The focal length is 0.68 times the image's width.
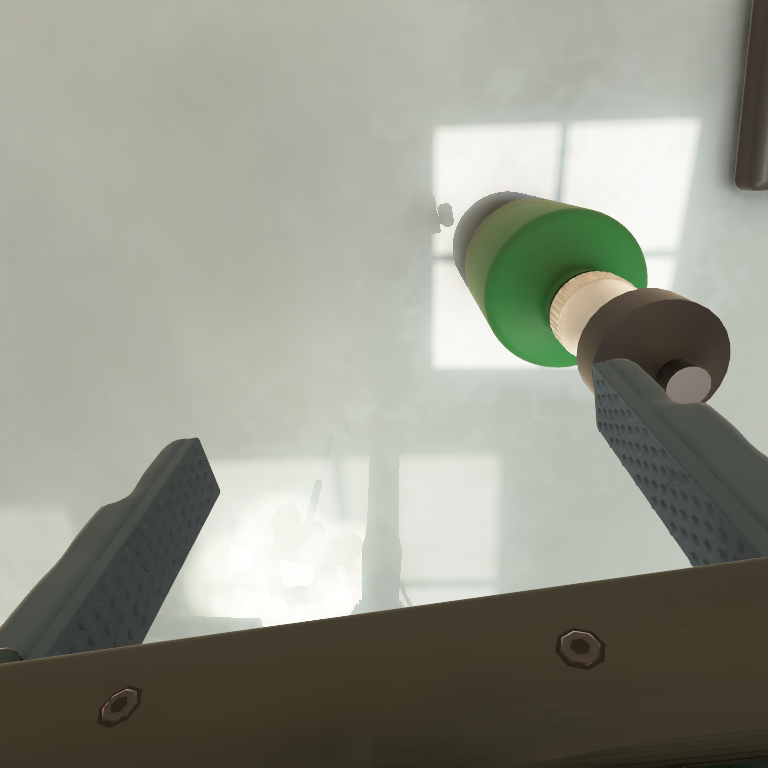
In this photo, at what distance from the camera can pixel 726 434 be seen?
0.101 m

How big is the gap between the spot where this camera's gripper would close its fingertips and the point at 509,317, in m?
0.164

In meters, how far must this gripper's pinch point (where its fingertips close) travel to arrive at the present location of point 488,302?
0.167

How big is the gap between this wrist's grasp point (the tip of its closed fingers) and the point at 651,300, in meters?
0.104

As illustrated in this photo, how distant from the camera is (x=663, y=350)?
0.179 metres

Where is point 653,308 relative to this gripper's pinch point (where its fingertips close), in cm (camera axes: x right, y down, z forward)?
(8.9, -3.9, 3.0)

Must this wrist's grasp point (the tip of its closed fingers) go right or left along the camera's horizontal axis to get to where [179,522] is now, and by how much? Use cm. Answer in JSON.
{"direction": "left", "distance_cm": 5.5}

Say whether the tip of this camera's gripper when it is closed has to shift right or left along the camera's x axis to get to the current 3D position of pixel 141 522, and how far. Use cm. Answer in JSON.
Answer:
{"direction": "left", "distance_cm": 5.7}

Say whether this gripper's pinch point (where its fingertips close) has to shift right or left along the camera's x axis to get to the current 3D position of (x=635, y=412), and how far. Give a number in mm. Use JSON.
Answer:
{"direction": "right", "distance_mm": 52}

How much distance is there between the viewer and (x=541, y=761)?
4.5 cm

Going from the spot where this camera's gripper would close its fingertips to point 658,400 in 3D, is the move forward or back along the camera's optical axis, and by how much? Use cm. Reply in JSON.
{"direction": "back", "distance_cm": 3.5}

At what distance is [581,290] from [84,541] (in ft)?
0.692

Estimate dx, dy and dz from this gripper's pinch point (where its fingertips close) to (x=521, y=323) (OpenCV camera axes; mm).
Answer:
(72, -47, 140)

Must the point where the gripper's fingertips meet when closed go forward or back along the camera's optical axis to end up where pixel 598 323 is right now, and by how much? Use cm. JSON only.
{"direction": "forward", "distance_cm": 4.3}

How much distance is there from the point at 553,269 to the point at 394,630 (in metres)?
0.247

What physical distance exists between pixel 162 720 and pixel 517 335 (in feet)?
0.878

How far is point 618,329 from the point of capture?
18.5 centimetres

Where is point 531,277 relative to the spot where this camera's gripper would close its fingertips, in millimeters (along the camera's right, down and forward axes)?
(74, -69, 128)

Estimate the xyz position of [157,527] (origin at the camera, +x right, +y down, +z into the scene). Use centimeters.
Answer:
(-5.3, 3.3, 12.5)

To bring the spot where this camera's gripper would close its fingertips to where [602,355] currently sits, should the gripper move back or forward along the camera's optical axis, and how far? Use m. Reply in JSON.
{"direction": "forward", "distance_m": 0.036}
